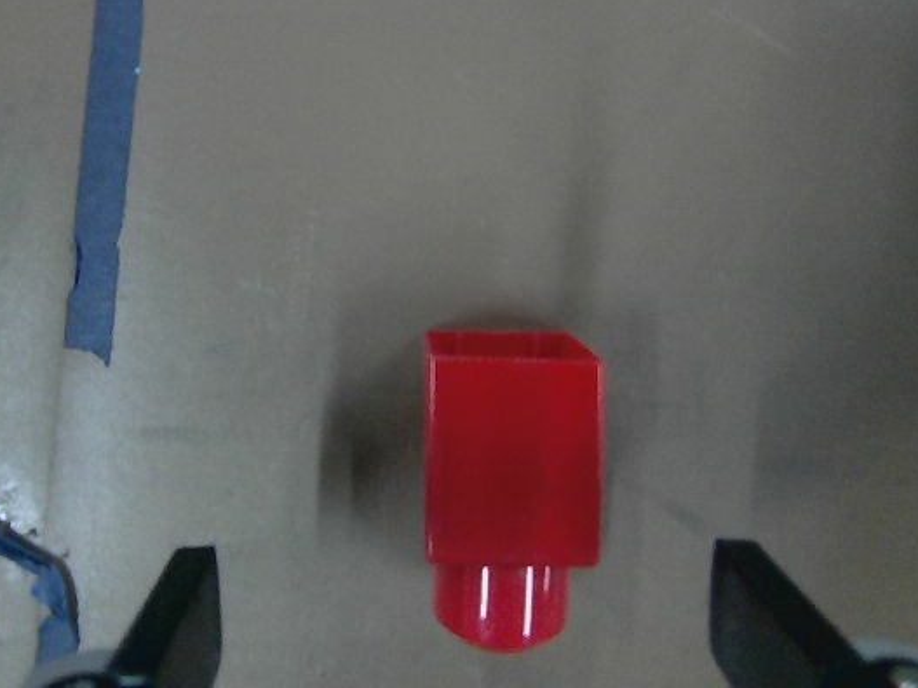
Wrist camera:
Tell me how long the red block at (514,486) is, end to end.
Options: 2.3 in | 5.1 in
2.3 in
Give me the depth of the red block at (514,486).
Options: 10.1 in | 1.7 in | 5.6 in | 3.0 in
5.6 in
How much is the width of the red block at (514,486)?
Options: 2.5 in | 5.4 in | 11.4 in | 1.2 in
1.2 in
